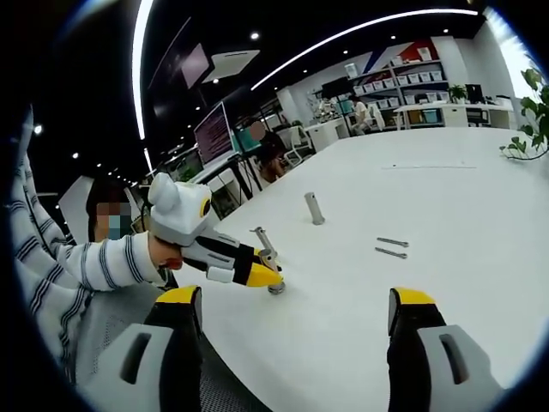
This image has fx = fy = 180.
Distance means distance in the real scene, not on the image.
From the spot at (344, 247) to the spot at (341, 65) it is 241.9 inches.
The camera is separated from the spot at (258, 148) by 74.6 inches.
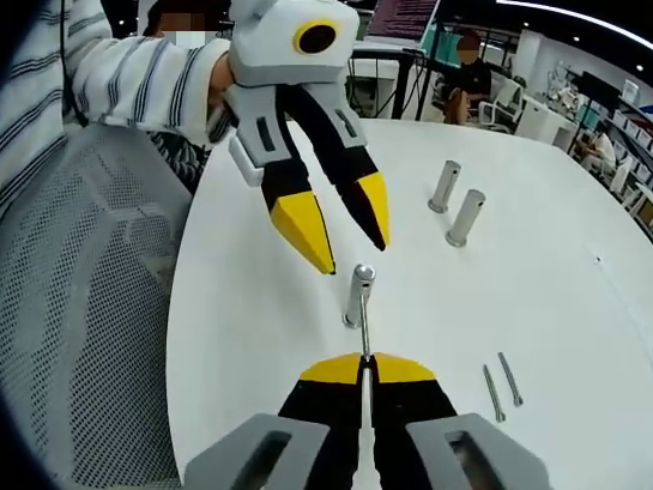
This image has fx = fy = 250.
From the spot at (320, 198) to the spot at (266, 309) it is 6.1 inches.
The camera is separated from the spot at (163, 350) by 7.7 inches.
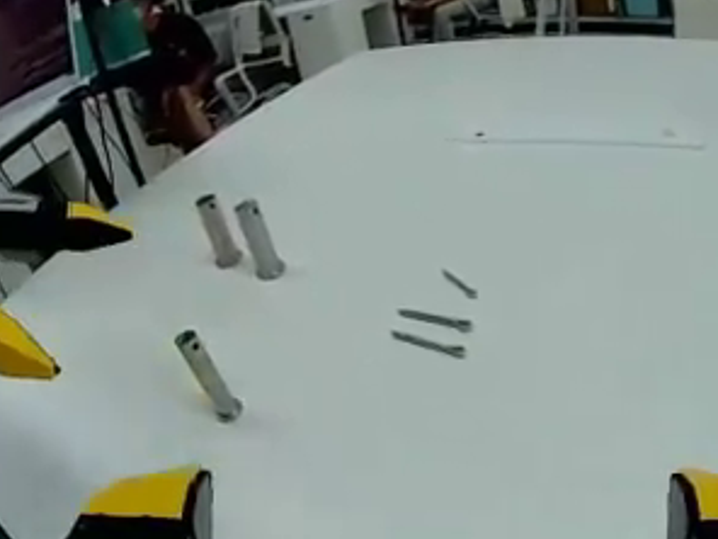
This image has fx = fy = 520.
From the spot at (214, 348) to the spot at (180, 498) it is 11.2 inches.
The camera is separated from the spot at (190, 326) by 15.5 inches.
